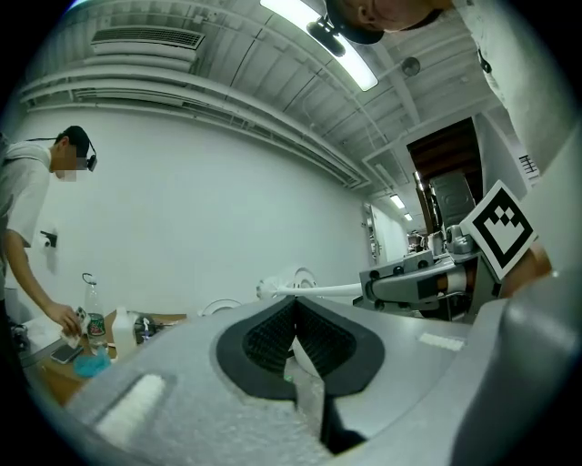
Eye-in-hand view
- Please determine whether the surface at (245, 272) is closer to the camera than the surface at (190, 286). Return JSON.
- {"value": false}
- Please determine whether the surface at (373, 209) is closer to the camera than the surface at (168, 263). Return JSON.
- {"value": false}
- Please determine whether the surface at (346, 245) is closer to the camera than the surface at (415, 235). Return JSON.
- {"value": true}
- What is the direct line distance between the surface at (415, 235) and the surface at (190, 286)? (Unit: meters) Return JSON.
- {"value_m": 6.71}
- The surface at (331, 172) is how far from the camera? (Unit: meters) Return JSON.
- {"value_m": 2.11}
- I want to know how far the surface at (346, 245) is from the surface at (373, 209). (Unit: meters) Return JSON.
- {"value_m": 1.59}
